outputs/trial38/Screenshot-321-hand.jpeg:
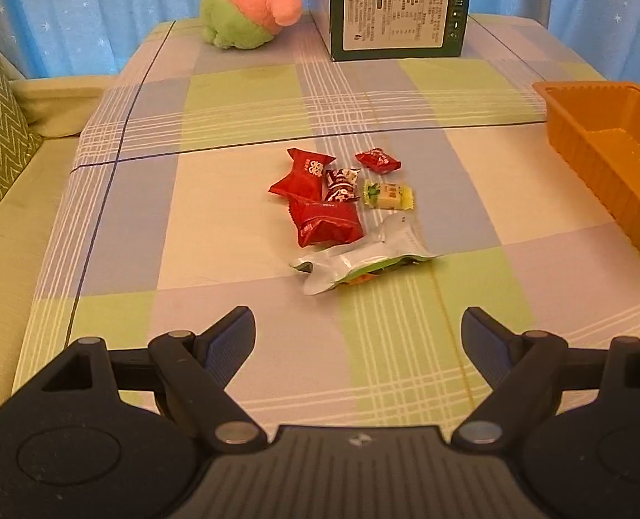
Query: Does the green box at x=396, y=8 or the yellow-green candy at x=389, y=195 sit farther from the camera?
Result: The green box.
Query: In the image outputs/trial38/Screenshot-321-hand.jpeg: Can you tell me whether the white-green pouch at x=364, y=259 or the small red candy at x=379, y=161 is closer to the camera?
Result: The white-green pouch.
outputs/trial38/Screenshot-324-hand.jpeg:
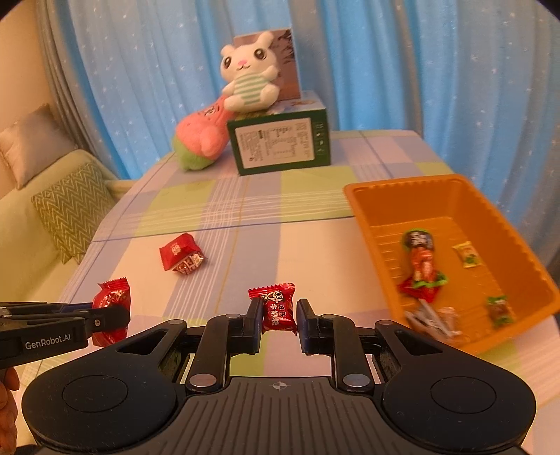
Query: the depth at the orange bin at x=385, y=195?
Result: 35.4 centimetres.
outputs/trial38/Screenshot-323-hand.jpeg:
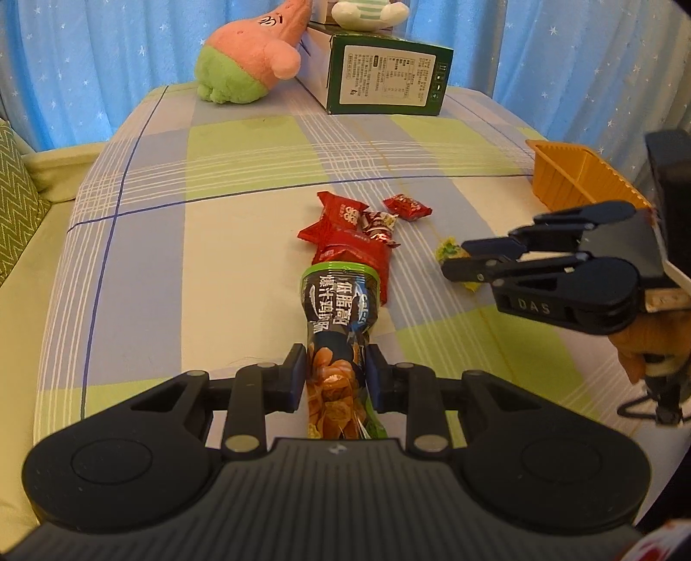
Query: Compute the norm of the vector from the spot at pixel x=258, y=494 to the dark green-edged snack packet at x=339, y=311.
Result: 11.7 centimetres.
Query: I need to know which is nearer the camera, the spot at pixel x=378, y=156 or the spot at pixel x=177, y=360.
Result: The spot at pixel x=177, y=360.
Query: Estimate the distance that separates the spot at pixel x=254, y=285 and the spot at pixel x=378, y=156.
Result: 22.4 centimetres.
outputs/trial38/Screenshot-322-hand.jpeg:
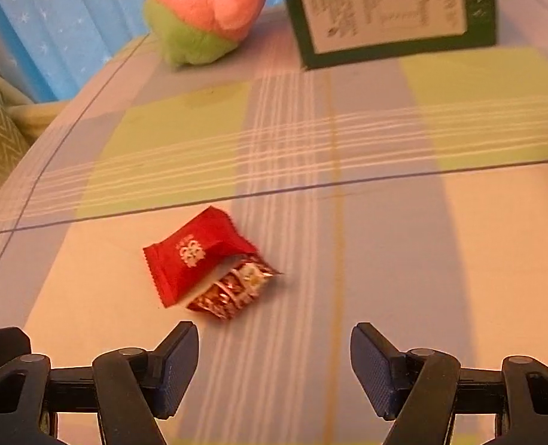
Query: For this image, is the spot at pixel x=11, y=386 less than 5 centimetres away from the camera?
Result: No.
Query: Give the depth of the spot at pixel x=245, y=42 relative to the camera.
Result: 52.2 centimetres.
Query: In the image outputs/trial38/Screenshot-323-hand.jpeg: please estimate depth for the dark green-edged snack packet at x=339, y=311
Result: 16.0 centimetres.
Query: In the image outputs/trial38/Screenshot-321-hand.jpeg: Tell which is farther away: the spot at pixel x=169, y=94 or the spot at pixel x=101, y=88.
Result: The spot at pixel x=101, y=88.
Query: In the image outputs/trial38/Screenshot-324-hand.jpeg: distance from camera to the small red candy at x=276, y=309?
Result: 13.6 centimetres.
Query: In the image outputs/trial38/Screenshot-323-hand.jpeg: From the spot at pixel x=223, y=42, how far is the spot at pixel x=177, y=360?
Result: 44.4 centimetres.
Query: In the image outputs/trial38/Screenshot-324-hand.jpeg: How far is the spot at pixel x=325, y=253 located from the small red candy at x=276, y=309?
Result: 22.9 centimetres.
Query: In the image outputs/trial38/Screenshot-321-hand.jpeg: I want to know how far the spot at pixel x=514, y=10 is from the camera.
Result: 72.6 centimetres.
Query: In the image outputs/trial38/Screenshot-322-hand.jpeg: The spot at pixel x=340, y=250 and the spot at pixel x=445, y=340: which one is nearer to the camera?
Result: The spot at pixel x=445, y=340.
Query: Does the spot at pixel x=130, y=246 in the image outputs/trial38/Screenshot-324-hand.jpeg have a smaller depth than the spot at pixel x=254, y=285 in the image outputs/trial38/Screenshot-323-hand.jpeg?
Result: No.
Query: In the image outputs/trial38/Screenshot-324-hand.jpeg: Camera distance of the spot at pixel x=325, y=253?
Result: 35.5 centimetres.
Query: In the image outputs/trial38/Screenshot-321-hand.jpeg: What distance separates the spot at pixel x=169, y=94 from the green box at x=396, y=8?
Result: 32.6 centimetres.
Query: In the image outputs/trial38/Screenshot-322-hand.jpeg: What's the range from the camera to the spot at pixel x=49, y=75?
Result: 116.6 centimetres.
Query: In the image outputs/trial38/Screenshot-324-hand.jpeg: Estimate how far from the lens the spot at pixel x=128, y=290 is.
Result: 19.0 centimetres.
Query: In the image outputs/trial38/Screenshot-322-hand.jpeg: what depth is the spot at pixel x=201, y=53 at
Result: 47.7 centimetres.
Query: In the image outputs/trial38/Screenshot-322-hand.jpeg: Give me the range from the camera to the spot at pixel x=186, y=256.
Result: 26.2 centimetres.
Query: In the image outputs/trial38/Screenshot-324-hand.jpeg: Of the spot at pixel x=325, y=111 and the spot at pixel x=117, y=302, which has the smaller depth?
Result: The spot at pixel x=117, y=302.
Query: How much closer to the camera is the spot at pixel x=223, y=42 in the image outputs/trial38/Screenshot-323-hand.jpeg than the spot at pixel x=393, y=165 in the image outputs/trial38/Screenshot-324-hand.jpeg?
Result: 13.9 centimetres.
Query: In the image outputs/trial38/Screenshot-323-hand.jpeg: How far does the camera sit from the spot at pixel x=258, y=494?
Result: 4.5 centimetres.
